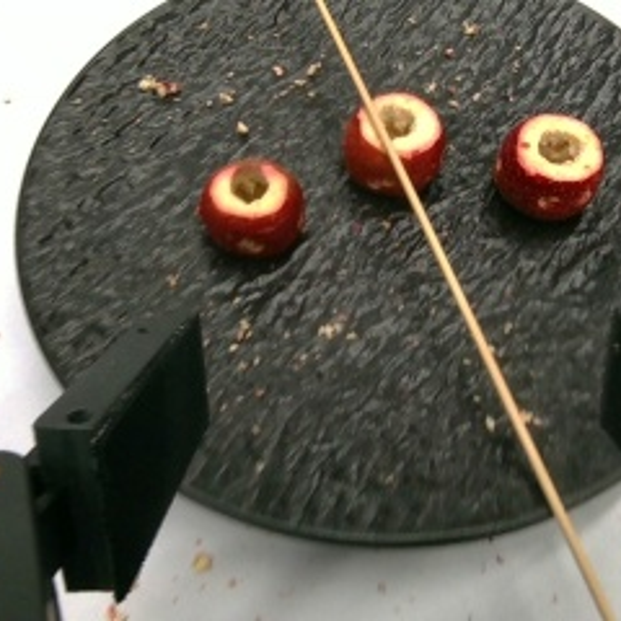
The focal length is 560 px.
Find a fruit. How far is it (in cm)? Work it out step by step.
Location: (549, 161)
Edges: (526, 213), (574, 118)
Size in the image = √((574 − 526)² + (213 − 118)²) = 106 px
Actual size ≈ 3.1 cm
Depth = focal length × actual size / size in the image = 560 × 3.1 / 106 = 16.4 cm
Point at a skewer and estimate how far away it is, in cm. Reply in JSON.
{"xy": [513, 410], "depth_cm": 13.6}
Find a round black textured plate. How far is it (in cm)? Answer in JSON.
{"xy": [360, 451], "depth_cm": 13.5}
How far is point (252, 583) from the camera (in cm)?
13.7
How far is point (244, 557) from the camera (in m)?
0.14
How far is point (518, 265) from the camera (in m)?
0.17
